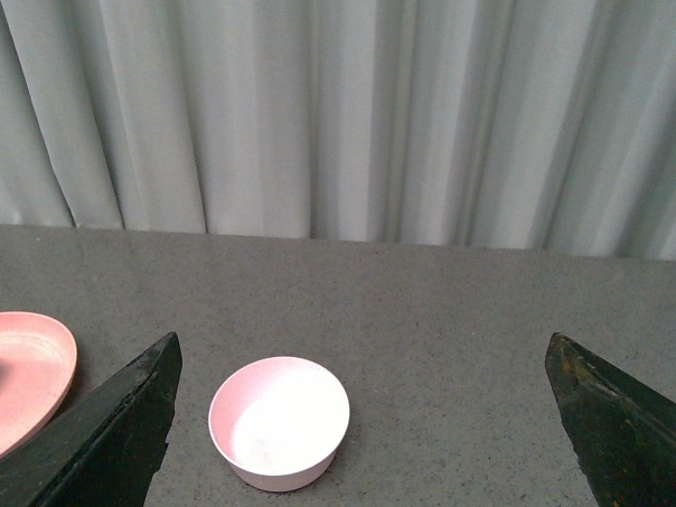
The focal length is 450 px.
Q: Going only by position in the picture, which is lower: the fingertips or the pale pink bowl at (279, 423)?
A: The pale pink bowl at (279, 423) is lower in the picture.
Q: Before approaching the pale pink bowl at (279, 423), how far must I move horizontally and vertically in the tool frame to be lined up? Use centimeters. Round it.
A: It's 5 cm left and 29 cm down.
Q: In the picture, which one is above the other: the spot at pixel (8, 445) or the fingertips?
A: The fingertips appear above the spot at pixel (8, 445) in the picture.
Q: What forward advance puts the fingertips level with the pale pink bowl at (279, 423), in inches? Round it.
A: Around 8 in forward.
